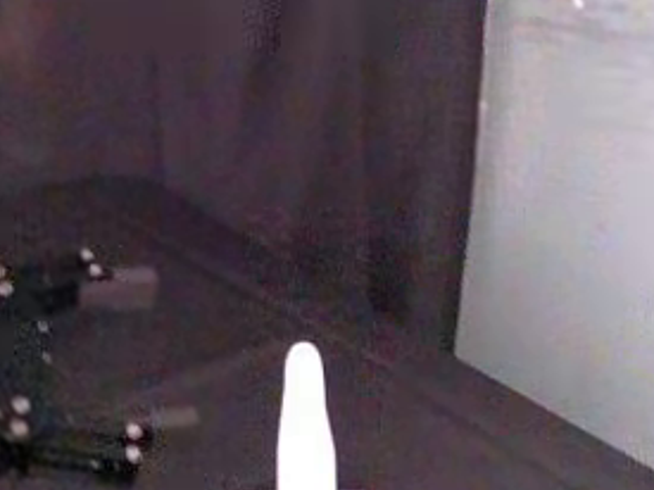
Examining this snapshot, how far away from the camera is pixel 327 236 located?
0.965 m

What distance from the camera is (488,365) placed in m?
1.014

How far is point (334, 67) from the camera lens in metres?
0.890

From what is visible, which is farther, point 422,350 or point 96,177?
point 96,177

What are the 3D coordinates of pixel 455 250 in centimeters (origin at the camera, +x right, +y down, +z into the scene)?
(12.7, 0.5, 95.5)

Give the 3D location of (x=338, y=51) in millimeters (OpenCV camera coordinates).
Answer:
(11, -184, 883)

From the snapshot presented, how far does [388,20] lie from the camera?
87.5 centimetres

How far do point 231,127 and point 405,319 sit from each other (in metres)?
0.271

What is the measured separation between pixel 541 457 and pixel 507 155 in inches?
17.93

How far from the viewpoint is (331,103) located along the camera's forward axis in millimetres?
906

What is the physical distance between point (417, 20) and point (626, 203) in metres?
0.249

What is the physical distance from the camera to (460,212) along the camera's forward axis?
93.9cm

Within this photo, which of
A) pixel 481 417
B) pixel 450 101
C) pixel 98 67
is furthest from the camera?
pixel 450 101

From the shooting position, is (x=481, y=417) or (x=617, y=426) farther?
(x=617, y=426)

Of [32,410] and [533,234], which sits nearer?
[32,410]

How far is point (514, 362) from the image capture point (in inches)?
38.86

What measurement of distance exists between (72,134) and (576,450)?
20.84 inches

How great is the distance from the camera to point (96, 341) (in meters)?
0.607

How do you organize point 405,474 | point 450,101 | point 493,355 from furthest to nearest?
1. point 493,355
2. point 450,101
3. point 405,474

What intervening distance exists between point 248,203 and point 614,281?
35.0 cm

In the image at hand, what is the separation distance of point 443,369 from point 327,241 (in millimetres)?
381

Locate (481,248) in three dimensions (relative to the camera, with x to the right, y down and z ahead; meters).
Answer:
(0.157, 0.002, 0.983)

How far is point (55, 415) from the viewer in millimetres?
351
